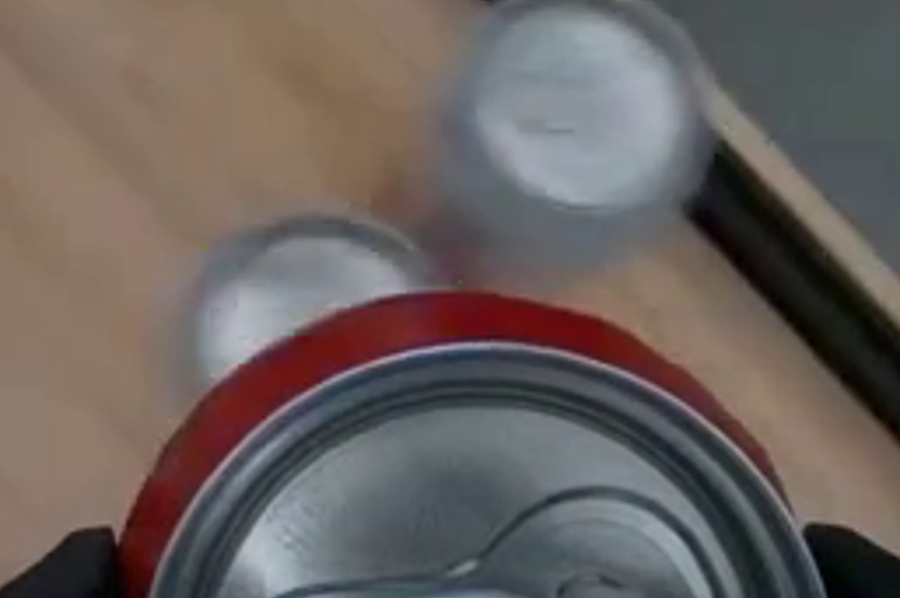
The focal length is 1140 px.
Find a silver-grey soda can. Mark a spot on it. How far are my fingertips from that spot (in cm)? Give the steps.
Where the fingertips would meet: pixel (440, 573), depth ≈ 10.9 cm
Silver-grey soda can: pixel (576, 131), depth ≈ 25.5 cm
Forward = object depth − fingertip depth = 25.5 − 10.9 = 14.6 cm
Right of the fingertips ≈ 4.5 cm
Down from the fingertips ≈ -7.4 cm
Total distance = √(forward² + right² + down²) = √(14.6² + 4.5² + (-7.4)²) = 17.0 cm
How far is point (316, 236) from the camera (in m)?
0.255
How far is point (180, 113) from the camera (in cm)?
37.5
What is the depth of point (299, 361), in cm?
9.1
